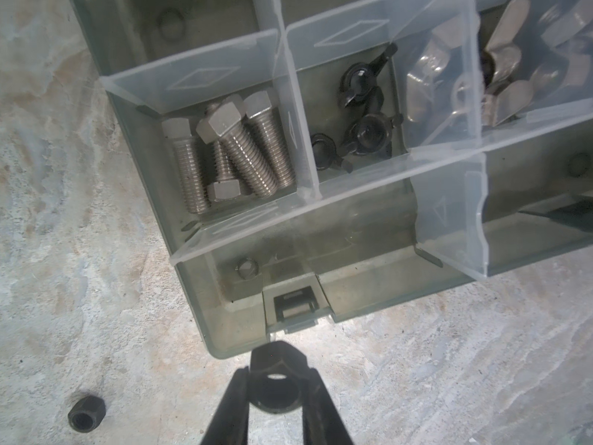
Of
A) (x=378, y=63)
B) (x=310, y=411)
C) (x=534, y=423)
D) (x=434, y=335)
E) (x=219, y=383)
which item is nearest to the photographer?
(x=310, y=411)

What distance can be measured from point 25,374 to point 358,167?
283 millimetres

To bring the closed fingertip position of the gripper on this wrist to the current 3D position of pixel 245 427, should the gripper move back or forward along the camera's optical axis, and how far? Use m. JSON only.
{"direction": "back", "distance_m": 0.018}

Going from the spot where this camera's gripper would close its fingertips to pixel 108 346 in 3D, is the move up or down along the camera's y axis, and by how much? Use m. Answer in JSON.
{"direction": "down", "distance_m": 0.031}

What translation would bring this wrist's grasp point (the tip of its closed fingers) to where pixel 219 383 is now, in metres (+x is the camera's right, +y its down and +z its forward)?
(-0.052, 0.065, 0.098)

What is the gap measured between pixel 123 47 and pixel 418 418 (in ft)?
1.119

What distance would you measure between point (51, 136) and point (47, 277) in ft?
0.291

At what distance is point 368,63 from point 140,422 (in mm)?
296

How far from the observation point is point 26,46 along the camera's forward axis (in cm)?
13.1

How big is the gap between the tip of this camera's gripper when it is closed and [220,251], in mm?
95

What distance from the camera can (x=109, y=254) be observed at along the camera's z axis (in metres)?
0.158

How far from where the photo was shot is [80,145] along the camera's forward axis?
0.144 meters

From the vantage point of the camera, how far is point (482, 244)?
13.0 centimetres

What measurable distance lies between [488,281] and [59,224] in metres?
0.313

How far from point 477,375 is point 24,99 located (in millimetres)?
379

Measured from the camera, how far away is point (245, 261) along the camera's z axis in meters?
0.170

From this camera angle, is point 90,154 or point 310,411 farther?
point 90,154

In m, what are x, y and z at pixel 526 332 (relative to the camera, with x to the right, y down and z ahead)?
(0.190, 0.086, 0.221)

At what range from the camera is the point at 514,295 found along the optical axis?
0.695 feet

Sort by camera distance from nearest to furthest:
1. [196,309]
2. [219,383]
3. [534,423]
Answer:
1. [196,309]
2. [219,383]
3. [534,423]

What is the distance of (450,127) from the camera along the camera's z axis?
0.137 metres

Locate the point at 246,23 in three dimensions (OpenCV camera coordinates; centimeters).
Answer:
(-2.9, -10.5, 14.4)

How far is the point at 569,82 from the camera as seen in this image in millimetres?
155

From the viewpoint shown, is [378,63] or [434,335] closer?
[378,63]

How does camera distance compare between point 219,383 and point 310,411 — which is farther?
point 219,383

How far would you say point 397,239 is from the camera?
185 millimetres

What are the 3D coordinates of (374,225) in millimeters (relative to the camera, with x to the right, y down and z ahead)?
(53, 3, 180)
